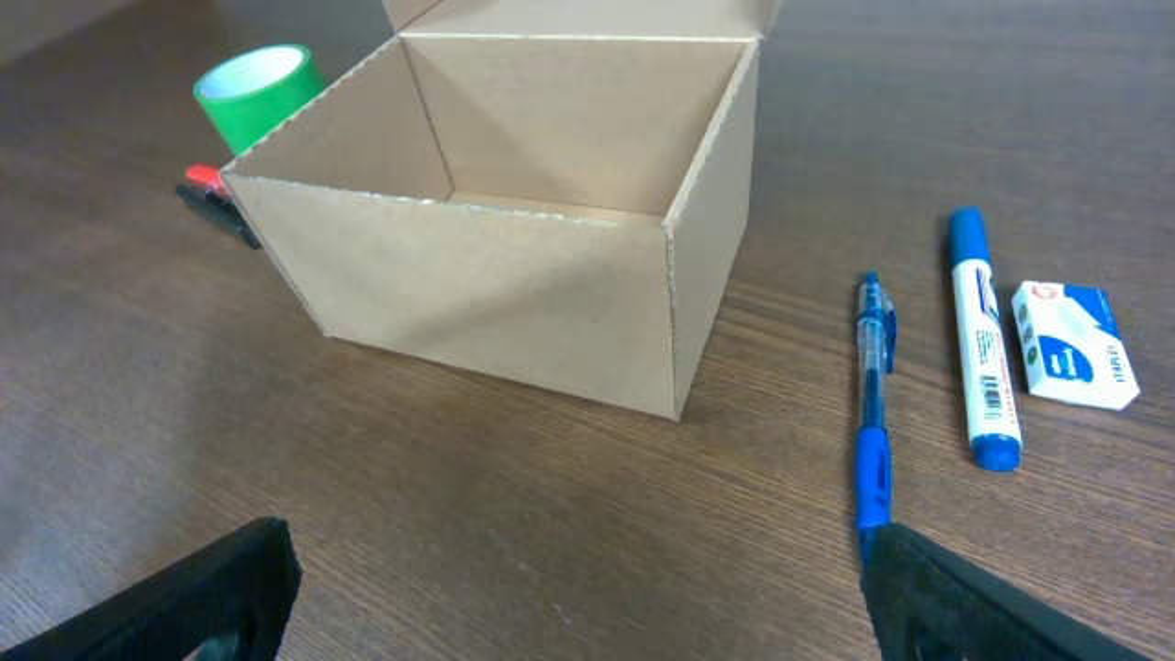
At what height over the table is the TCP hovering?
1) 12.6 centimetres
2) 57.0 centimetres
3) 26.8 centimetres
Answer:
1
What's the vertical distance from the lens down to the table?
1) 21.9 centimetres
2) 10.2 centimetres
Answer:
1
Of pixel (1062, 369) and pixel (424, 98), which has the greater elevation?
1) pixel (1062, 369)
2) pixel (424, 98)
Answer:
2
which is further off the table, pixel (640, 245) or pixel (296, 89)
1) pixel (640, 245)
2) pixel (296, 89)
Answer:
1
